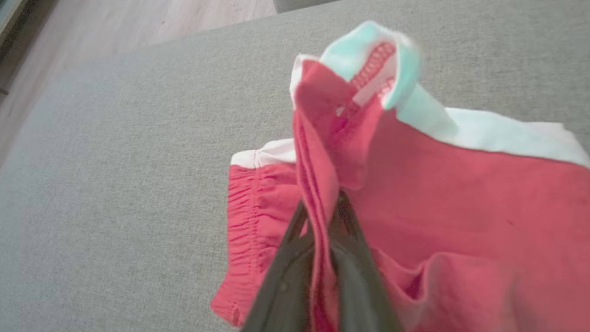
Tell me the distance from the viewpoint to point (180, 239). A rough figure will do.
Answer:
The camera is 0.22 m from point (180, 239).
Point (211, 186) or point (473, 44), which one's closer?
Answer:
That would be point (473, 44).
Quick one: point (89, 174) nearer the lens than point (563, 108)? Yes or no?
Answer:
No.
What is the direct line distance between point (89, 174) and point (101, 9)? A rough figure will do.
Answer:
My estimate is 1.63 m.
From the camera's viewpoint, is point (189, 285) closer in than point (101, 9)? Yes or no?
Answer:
Yes.
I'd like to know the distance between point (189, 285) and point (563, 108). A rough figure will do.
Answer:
approx 0.25 m
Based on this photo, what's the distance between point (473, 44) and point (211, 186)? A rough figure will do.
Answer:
About 0.21 m, straight-line.
